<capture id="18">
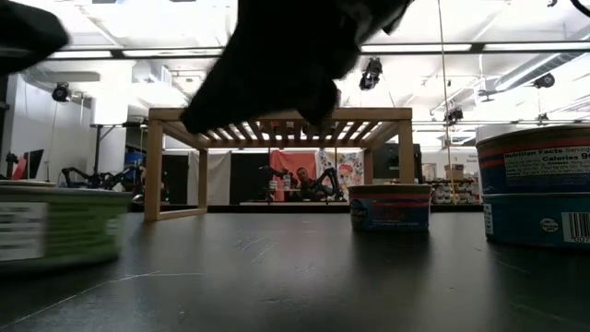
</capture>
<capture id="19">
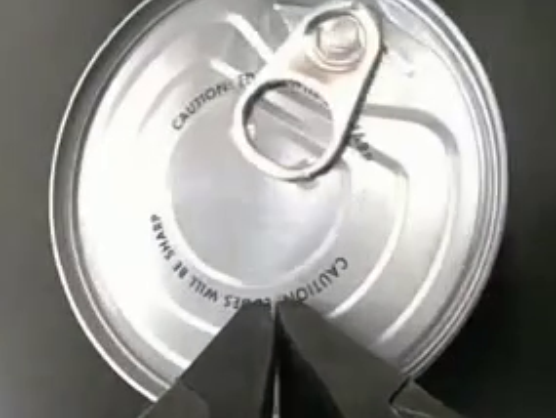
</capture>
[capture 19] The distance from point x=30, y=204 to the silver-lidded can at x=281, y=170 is 0.077 m.
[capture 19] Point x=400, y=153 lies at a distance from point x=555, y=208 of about 0.031 m.
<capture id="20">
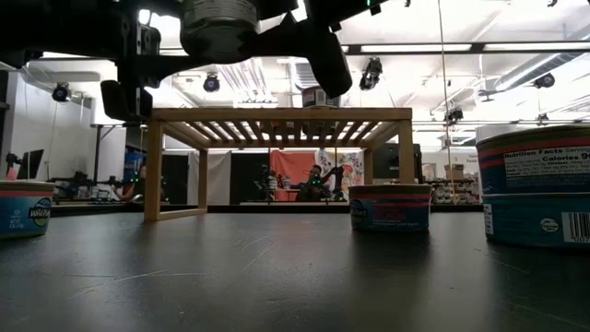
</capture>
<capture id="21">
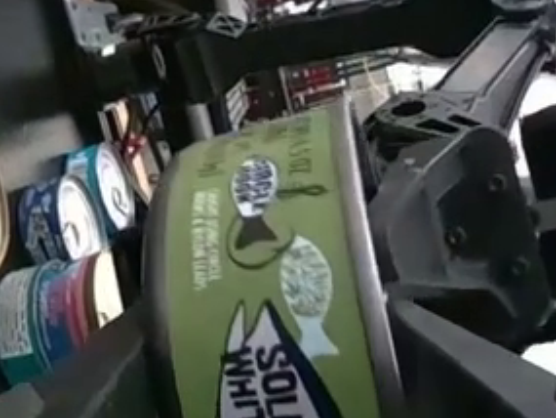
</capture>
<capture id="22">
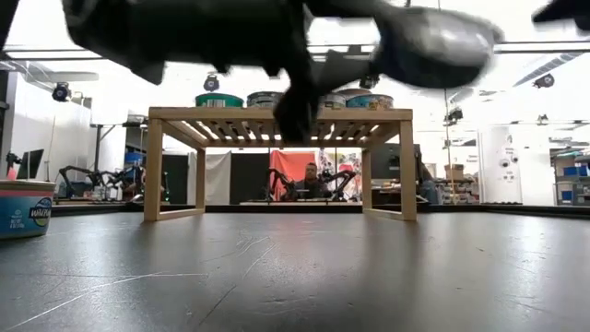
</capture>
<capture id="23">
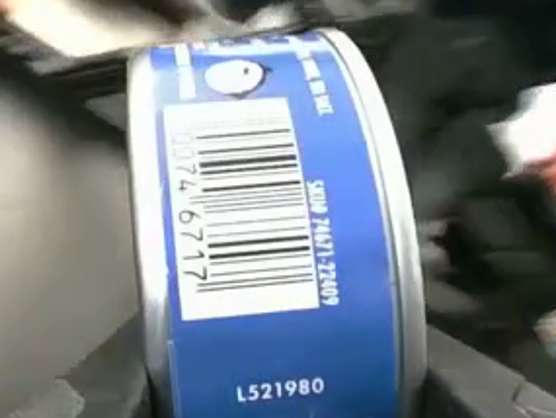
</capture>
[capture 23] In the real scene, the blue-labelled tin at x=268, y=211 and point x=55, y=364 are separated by 0.213 m, point to point.
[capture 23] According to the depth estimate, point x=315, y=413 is 0.078 m from the camera.
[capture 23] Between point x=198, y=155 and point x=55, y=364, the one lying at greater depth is point x=55, y=364.
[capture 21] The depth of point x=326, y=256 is 0.090 m.
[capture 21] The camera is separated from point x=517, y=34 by 0.429 m.
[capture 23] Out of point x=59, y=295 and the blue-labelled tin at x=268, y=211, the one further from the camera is point x=59, y=295.
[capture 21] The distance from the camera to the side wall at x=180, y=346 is 0.088 m.
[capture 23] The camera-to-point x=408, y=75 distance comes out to 0.196 m.
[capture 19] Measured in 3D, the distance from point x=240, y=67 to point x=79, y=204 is 0.044 m.
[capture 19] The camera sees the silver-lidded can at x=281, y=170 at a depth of 0.124 m.
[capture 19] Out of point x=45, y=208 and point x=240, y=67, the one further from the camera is point x=45, y=208.
